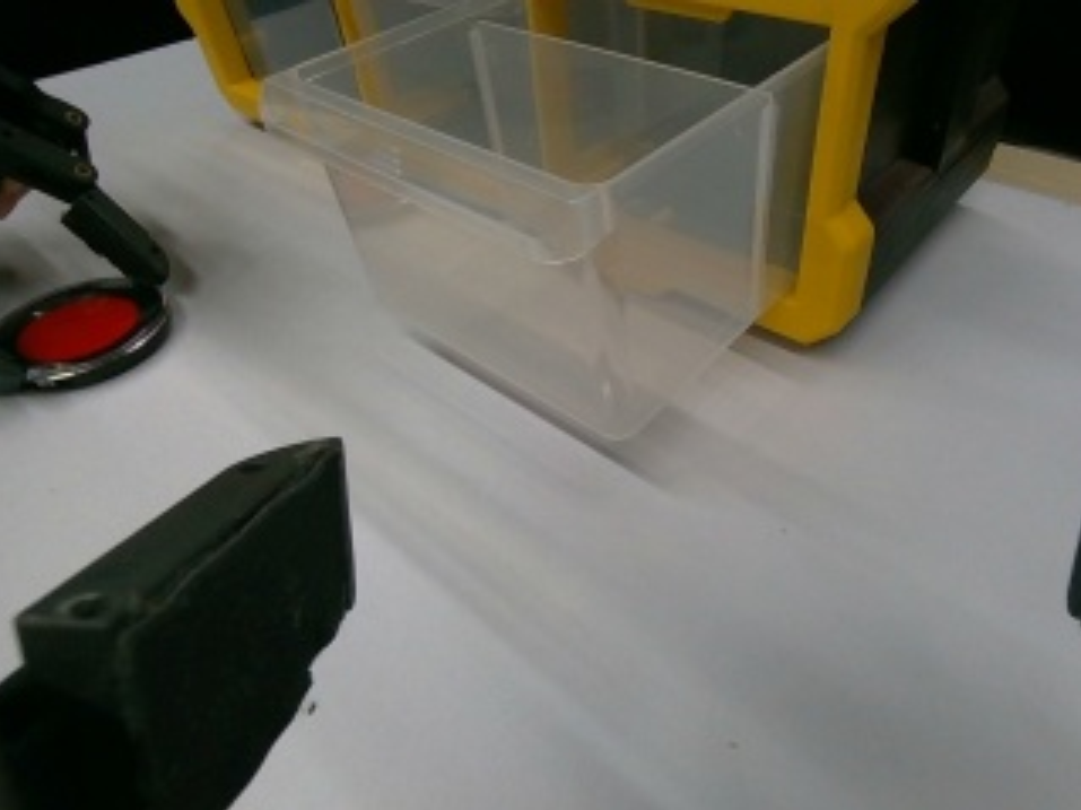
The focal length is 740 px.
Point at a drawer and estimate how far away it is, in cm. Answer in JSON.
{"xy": [554, 205], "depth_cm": 15.0}
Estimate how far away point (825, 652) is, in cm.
18.6
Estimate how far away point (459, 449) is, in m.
0.238
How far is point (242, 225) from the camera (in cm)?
34.4
